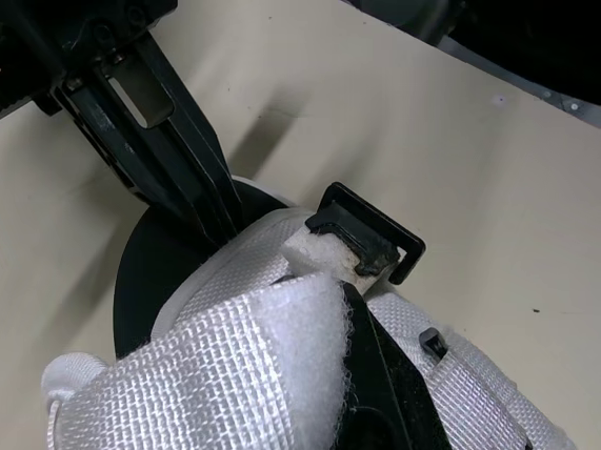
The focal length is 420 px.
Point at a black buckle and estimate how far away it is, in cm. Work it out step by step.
Position in the image: (371, 233)
Edge pixels: (319, 207), (411, 271)
Apparent size = √((411 - 319)² + (271 - 207)²) = 112 px
Actual size ≈ 2.8 cm
Distance = focal length · actual size / apparent size = 420 · 2.8 / 112 = 10.5 cm
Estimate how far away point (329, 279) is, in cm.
6.9
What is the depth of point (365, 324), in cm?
7.0
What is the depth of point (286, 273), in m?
0.107
